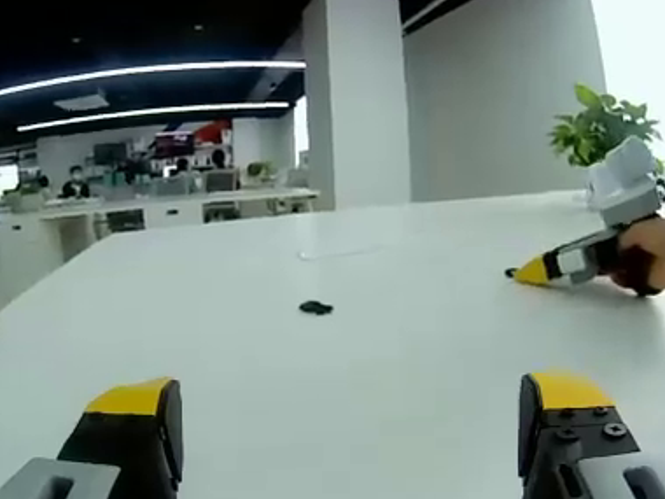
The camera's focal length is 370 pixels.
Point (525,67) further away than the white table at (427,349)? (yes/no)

Yes

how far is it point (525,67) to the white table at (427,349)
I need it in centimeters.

297.3 centimeters

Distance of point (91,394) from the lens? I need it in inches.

7.4 inches

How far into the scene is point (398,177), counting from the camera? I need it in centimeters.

317.9 centimeters

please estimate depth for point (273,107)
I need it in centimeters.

536.9 centimeters

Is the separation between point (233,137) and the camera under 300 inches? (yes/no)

Yes

